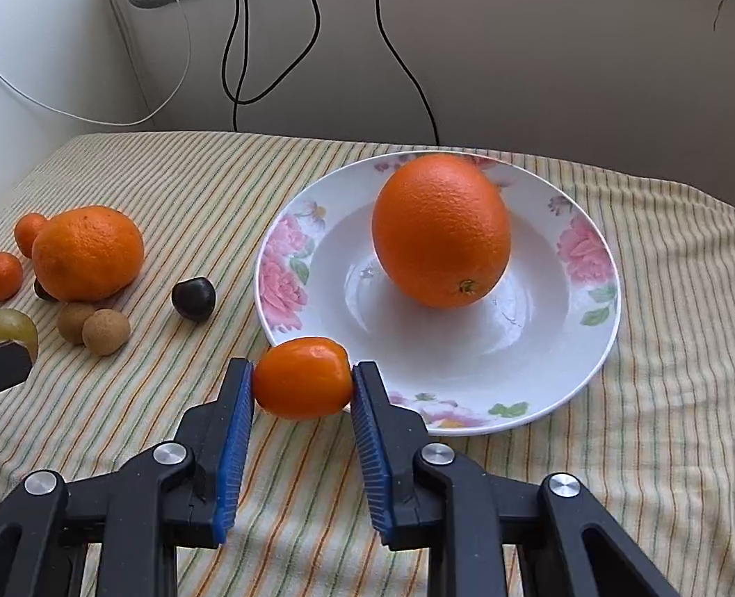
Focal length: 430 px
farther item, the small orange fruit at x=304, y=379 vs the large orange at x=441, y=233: the large orange
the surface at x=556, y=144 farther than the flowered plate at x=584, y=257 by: 22.4 centimetres
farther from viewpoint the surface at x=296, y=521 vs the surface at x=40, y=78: the surface at x=40, y=78
